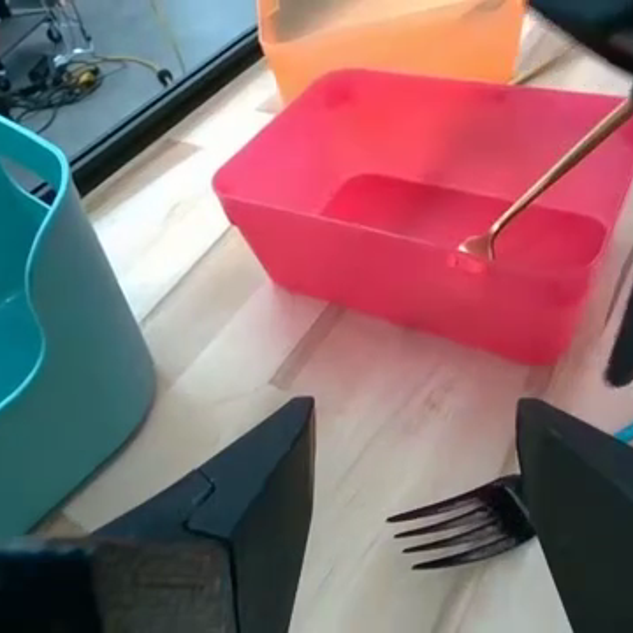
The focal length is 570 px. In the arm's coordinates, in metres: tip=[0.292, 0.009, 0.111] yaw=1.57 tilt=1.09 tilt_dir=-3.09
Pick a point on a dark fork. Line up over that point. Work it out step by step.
Dark fork: at (465, 517)
Going straight down, the gripper lands at: (436, 610)
Offset right in the picture ≈ 0.014 m
Offset up in the picture ≈ 0.033 m
Picture right, in the arm's axes = (cos(yaw), sin(yaw)) = (cos(1.57), sin(1.57)) = (0.001, 1.000)
Picture up, in the arm's axes = (-sin(yaw), cos(yaw)) = (-1.000, 0.001)
Move = offset right × picture right + offset up × picture up = 0.014 × (0.001, 1.000) + 0.033 × (-1.000, 0.001) = (-0.033, 0.014) m
New position = tip + move = (0.292, 0.009) + (-0.033, 0.014) = (0.259, 0.023) m
Length of the move = √((-0.033)² + 0.014²) = 0.036 m
Already lined up (within 0.02 m)? 0.036 ≥ 0.02, so no
